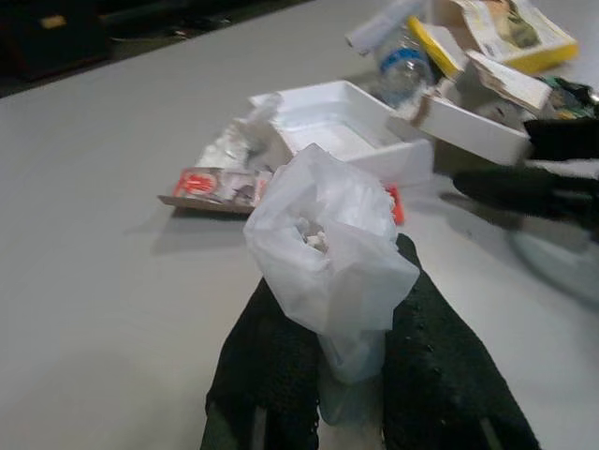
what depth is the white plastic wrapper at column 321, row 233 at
Roughly 6.9 centimeters from the viewpoint.
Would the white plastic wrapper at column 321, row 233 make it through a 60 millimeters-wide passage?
Yes.
